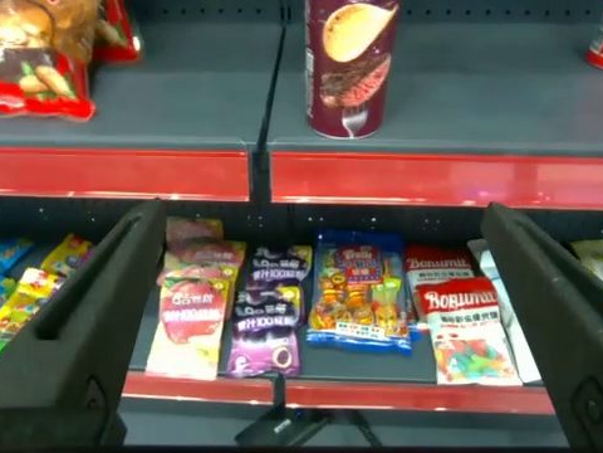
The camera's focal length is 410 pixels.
### Which is nearest the camera out of point (349,417) and point (254,307)?
Point (254,307)

### Camera distance of point (503,217), in centimetres? Roughly is fine.
Approximately 12 cm

### Estimate depth: the candy packets at (359,296). Measure in centimetres. Roughly is fine.
Approximately 68 cm

